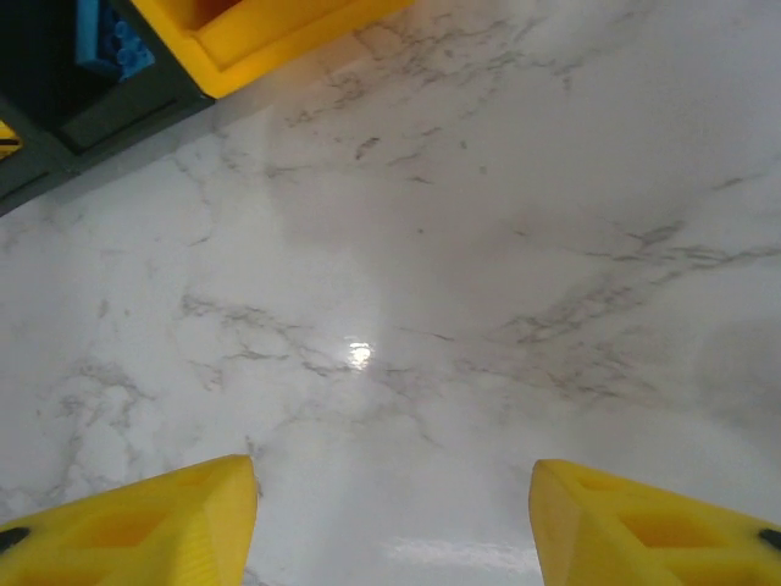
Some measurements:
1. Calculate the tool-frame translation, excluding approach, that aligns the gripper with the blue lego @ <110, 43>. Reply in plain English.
That's 0.168 m left and 0.091 m up.
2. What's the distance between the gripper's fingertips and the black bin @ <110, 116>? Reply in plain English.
roughly 0.261 m
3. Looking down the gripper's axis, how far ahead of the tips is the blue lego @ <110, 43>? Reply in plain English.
About 0.244 m along the axis.
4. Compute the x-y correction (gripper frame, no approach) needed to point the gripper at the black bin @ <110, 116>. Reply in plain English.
It's 0.154 m left and 0.053 m up.
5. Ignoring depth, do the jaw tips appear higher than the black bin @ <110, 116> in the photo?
No.
